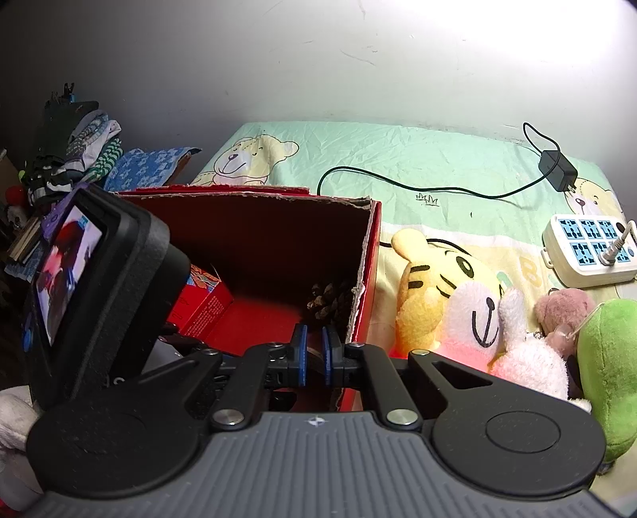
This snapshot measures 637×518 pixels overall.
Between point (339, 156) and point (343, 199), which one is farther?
point (339, 156)

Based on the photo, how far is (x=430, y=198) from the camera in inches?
14.52

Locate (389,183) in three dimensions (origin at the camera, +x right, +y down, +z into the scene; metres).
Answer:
(0.100, -0.105, 0.395)

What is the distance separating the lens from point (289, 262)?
0.273 m

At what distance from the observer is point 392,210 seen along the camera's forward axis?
36.3cm

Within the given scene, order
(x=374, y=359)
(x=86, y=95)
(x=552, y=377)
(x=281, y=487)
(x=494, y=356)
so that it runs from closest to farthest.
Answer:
(x=281, y=487) → (x=374, y=359) → (x=552, y=377) → (x=494, y=356) → (x=86, y=95)

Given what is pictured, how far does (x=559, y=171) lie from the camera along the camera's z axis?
0.331 m

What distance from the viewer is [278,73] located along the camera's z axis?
46.9 centimetres

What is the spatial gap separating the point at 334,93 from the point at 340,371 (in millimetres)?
511

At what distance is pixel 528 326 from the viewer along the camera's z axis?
237 millimetres

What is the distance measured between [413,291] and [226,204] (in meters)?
0.160

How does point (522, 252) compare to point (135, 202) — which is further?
point (522, 252)

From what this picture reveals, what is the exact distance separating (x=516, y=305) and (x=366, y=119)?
43.4 centimetres

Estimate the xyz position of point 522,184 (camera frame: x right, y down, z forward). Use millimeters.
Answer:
(314, -114, 366)

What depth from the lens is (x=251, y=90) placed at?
1.667 feet

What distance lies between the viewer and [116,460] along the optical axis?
35mm

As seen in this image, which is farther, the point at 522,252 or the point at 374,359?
the point at 522,252

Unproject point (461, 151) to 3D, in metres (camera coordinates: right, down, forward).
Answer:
(0.235, -0.175, 0.424)

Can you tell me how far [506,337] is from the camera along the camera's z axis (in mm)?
190

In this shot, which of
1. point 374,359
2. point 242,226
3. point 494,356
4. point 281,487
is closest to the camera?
point 281,487

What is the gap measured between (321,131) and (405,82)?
6.90 inches

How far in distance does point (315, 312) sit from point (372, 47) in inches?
16.60

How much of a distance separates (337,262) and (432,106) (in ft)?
1.234
